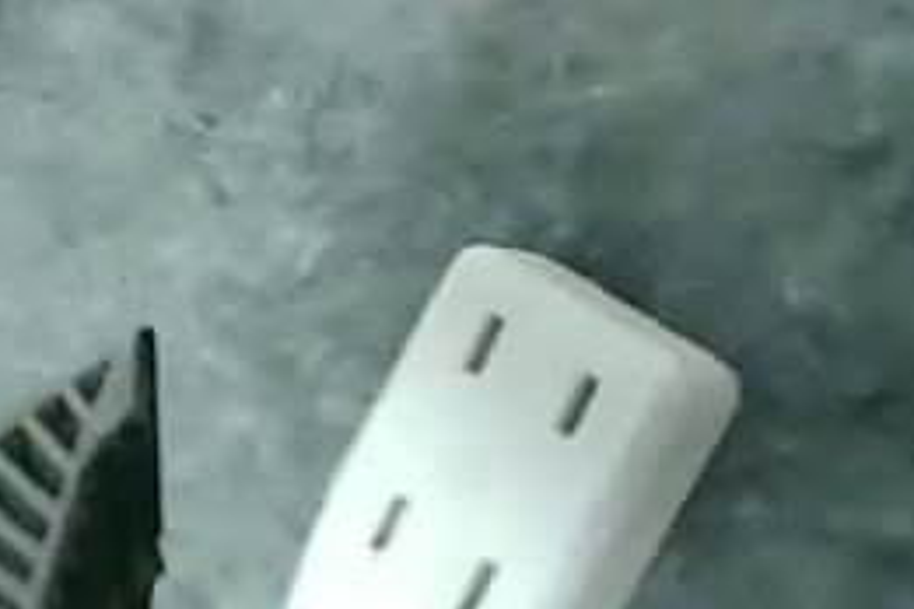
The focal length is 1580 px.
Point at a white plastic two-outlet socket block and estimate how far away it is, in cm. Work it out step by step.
Pixel: (502, 495)
Edges: (353, 450), (626, 607)
Size in pixels = sqrt((626 - 353)**2 + (607 - 450)**2) = 315 px
Actual size ~ 3.4 cm
Distance from the camera = focal length * actual size / size in pixels = 1580 * 3.4 / 315 = 17.1 cm
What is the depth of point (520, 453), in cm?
16.5
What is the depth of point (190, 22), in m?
0.225
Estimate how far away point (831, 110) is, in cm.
18.1
